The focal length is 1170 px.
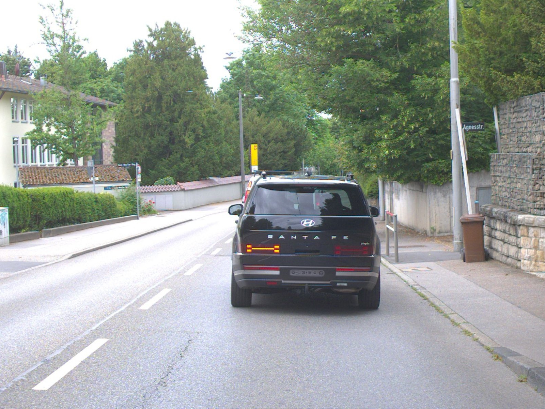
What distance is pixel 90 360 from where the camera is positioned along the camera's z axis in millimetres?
10297

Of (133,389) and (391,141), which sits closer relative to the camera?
(133,389)

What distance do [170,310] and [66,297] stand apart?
3.06 metres

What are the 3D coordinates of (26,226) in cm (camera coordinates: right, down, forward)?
(-781, 69, 3711)

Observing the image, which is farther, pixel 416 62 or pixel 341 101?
pixel 341 101

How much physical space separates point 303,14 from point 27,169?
163 ft

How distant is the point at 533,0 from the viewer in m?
21.3

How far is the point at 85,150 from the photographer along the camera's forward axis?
7921 centimetres

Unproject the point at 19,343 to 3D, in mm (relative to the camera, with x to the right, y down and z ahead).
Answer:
(-2558, 1395, 11808)

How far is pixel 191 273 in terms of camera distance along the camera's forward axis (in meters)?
21.1

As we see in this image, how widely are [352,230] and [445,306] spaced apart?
2397 mm

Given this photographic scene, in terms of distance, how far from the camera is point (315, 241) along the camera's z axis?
1371 centimetres

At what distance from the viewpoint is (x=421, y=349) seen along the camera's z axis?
1135 cm

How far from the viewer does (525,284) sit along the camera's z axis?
17681 mm

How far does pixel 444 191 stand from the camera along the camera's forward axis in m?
32.9

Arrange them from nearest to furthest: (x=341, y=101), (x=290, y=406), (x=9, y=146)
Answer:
(x=290, y=406) < (x=341, y=101) < (x=9, y=146)

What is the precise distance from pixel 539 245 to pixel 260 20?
18800 millimetres

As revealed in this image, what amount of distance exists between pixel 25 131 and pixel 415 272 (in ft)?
201

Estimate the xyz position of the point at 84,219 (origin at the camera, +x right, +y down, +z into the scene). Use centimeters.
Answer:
(-775, 63, 4829)

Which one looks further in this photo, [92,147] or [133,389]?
[92,147]

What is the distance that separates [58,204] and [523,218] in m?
24.7

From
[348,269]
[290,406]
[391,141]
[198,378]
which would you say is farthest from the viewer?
[391,141]

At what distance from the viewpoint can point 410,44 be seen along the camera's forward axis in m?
34.6
